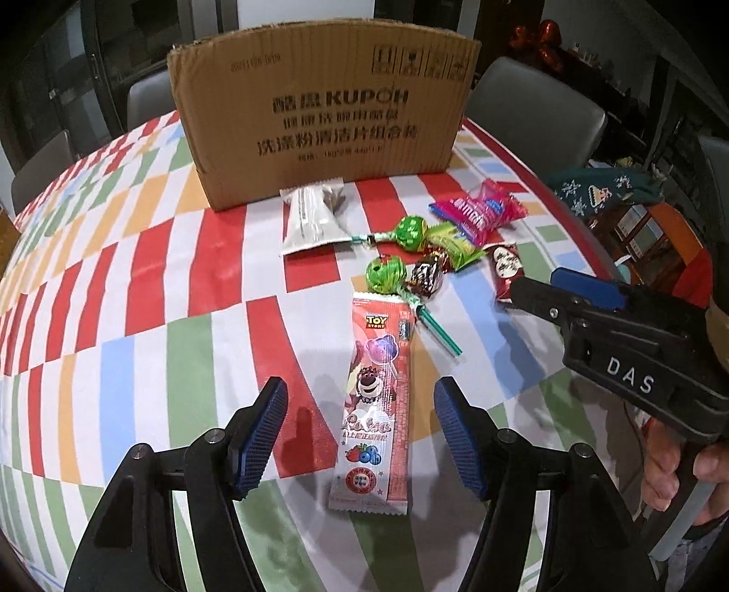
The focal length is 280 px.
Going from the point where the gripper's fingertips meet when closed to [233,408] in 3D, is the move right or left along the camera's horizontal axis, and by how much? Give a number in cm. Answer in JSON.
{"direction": "left", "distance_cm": 7.2}

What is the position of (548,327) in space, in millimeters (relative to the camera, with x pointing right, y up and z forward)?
(142, -13, 177)

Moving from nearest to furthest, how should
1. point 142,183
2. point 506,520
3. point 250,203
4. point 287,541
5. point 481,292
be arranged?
point 506,520
point 287,541
point 481,292
point 250,203
point 142,183

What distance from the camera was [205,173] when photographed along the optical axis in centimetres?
17.6

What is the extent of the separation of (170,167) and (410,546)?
0.436m

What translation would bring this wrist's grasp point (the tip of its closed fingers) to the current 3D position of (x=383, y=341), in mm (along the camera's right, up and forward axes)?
(13, 17, 24)

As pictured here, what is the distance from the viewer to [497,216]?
20.0 cm

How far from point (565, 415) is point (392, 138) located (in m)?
0.253

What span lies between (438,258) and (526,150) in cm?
63.6

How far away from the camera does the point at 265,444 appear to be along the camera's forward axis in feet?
0.262

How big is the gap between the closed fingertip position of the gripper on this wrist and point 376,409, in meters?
0.019

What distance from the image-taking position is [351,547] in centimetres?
10.7

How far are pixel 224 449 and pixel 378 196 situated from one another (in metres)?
0.224

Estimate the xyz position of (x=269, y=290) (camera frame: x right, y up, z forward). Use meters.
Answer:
(-0.060, 0.013, 0.179)

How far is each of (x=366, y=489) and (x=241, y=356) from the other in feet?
0.340

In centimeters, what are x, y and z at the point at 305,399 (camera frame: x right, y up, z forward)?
(-3.1, -4.9, 14.7)

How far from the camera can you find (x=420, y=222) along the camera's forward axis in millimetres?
187

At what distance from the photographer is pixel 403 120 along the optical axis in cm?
19.1

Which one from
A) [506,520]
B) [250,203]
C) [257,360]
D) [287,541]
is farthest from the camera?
[250,203]

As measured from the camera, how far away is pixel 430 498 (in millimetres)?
122

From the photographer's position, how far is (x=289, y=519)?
0.113 meters

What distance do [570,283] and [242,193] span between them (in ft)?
0.852

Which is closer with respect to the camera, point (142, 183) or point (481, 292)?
point (481, 292)

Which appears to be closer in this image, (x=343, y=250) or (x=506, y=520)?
(x=506, y=520)

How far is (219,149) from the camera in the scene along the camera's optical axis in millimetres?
163

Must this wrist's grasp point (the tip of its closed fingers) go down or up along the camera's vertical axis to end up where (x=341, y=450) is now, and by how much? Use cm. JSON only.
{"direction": "down", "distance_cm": 3.5}

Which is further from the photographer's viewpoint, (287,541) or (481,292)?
(481,292)
